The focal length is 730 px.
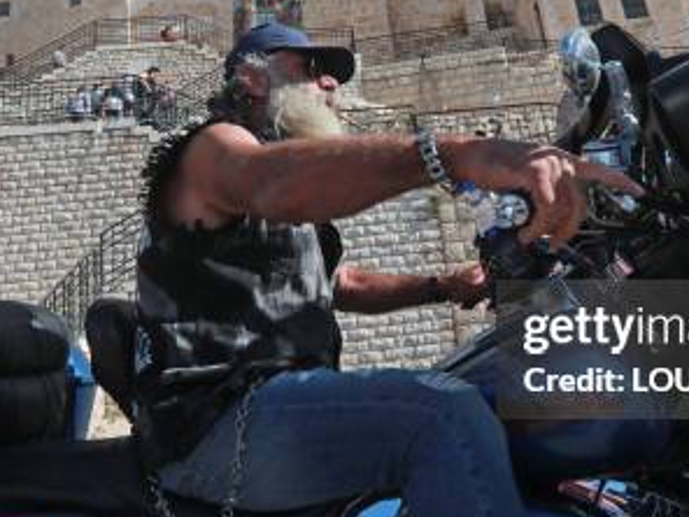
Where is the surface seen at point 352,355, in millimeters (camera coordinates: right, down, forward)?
(146, 1574, 12291)

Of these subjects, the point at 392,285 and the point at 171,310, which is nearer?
the point at 171,310

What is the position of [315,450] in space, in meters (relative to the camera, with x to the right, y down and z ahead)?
(-0.05, 0.33, 1.31)

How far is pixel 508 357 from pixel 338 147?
0.49m

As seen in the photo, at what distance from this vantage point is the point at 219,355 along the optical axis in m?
1.44

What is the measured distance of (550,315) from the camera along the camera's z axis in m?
1.28

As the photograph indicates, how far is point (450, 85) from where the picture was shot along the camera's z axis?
22.4 metres

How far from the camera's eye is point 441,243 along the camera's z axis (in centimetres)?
1264

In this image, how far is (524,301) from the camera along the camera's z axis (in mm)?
1338

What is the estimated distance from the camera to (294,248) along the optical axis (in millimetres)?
1531

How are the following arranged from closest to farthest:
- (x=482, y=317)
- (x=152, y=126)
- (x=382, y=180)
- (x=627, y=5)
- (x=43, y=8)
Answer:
(x=382, y=180) → (x=482, y=317) → (x=152, y=126) → (x=627, y=5) → (x=43, y=8)

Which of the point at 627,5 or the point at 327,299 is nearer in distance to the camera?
the point at 327,299

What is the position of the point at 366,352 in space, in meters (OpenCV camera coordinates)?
(0.37, 1.52, 12.14)

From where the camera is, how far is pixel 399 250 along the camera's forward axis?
1268 centimetres

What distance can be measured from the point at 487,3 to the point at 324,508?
34334 millimetres

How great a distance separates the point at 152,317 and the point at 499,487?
2.39 ft

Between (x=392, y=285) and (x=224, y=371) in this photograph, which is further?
(x=392, y=285)

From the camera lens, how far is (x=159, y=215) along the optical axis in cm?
149

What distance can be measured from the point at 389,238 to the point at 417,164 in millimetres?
11585

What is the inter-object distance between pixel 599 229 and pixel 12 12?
38565 mm

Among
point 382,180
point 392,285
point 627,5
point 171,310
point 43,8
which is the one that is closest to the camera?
point 382,180

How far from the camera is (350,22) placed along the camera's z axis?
31.9 metres

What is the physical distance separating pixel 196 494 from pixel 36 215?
13865 millimetres
